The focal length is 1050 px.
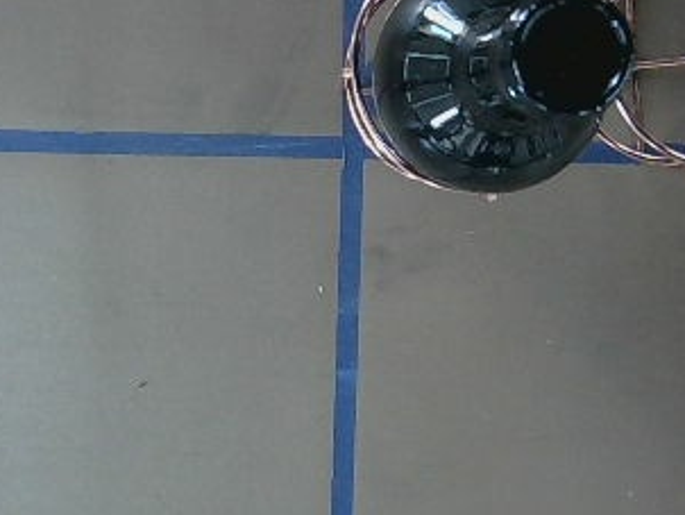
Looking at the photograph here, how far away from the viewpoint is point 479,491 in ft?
1.593

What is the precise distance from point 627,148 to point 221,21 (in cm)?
18.3

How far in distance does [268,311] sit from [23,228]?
0.115 metres

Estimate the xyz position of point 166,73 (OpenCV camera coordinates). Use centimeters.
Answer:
(-7.8, -8.1, 46.3)

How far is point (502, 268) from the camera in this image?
1.552ft

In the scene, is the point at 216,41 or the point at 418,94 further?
the point at 216,41

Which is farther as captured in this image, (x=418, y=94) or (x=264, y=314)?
(x=264, y=314)

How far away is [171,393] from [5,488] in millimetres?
88

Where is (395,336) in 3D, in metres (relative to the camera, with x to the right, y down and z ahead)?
(0.024, 0.036, 0.477)

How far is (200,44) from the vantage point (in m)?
0.461

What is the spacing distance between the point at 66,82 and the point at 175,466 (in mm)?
180

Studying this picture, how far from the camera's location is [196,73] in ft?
1.518

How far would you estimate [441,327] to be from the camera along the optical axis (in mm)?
476

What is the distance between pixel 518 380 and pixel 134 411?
175mm

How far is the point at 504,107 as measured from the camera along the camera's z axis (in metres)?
0.271

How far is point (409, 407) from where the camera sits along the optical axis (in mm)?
481

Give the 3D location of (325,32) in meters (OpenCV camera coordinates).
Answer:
(-0.008, -0.099, 0.461)

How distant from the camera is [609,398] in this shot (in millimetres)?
480

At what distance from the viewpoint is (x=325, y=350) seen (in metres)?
0.478

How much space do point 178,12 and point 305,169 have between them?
3.48 inches
